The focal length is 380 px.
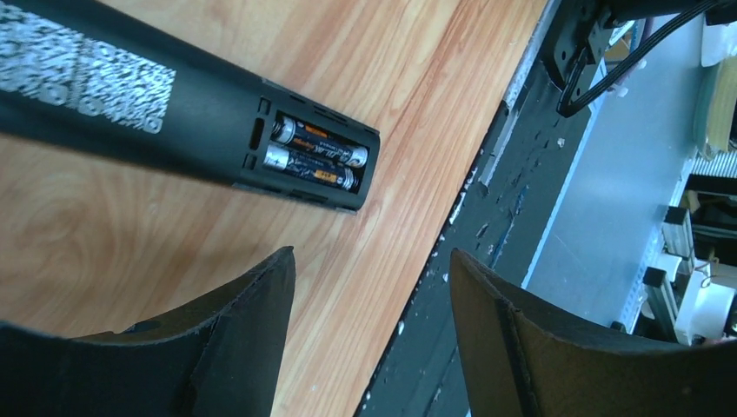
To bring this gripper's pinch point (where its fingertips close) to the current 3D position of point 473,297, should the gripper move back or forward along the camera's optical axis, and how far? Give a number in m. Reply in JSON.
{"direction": "back", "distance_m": 0.035}

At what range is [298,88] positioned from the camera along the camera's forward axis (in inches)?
5.88

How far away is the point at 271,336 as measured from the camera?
0.374 ft

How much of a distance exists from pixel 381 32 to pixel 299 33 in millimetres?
43

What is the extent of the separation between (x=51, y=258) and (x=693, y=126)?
2.625 feet

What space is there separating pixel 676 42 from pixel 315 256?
1.783 feet

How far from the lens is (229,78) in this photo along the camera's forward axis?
11.9cm

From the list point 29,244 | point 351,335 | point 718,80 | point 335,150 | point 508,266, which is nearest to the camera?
point 29,244

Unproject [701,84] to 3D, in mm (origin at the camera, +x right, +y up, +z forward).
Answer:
(508, 198, 578)

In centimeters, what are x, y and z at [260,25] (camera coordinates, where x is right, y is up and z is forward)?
(-4.2, 6.7, 13.5)

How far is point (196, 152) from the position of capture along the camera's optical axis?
11.6cm

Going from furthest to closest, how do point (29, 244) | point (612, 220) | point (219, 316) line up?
point (612, 220), point (29, 244), point (219, 316)

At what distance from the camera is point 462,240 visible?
9.57 inches

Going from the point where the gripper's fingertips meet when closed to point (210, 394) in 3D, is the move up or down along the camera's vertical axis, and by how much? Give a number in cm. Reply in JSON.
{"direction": "down", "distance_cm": 1.8}

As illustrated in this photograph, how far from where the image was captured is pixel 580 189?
1.146ft

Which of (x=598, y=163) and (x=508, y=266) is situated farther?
(x=598, y=163)

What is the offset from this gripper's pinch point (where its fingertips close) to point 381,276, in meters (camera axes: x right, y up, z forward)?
(0.005, -0.017, 0.053)

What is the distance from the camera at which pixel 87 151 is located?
10.2 centimetres

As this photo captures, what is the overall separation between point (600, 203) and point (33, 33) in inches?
17.41

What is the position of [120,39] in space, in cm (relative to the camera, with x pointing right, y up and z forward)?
(-6.7, 4.5, 9.8)

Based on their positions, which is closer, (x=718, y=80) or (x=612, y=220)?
(x=612, y=220)

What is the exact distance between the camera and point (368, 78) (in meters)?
0.17

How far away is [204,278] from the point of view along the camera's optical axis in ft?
0.46

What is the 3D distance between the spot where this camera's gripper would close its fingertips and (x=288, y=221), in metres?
0.04

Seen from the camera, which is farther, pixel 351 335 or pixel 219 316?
pixel 351 335

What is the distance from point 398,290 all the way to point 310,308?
0.06m
